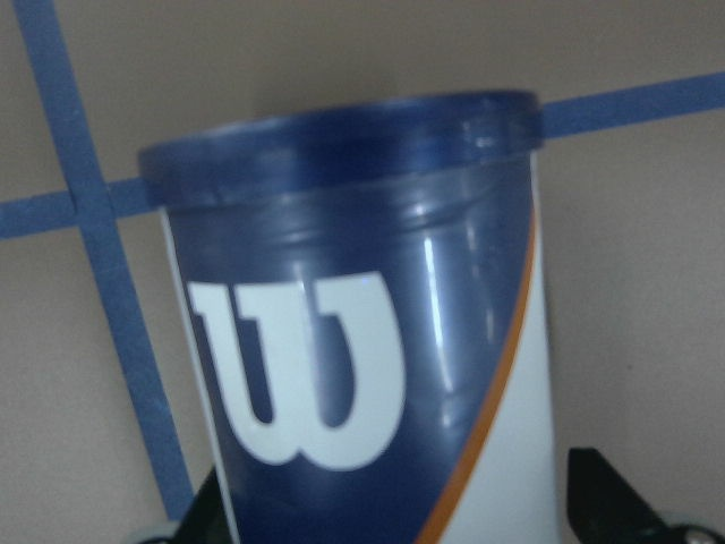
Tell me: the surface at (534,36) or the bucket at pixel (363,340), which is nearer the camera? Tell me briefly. The bucket at pixel (363,340), it seems.
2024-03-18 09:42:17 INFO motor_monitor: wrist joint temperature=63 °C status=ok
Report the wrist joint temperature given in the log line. The wrist joint temperature is 63 °C.
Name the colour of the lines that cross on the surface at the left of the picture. Blue
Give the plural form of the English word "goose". Geese
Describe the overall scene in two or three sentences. A cylindrical container with a lid and a large white letter "w" on its side is seen close up on a plain tan or grey surface. Blue stripes cross on the surface behind it. Dark parts, probably of a gripper, show at the lower edges of the picture.
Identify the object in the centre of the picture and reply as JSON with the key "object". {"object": "cylindrical container with a lid"}
